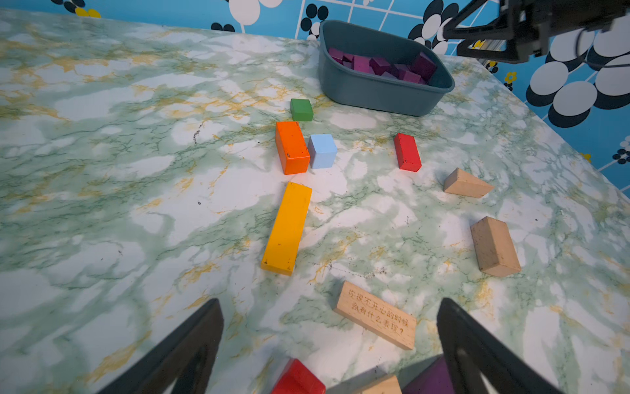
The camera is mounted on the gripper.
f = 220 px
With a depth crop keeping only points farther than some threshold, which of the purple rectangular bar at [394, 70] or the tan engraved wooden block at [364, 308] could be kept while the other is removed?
the purple rectangular bar

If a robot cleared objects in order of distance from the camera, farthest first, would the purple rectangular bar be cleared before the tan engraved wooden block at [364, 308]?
yes

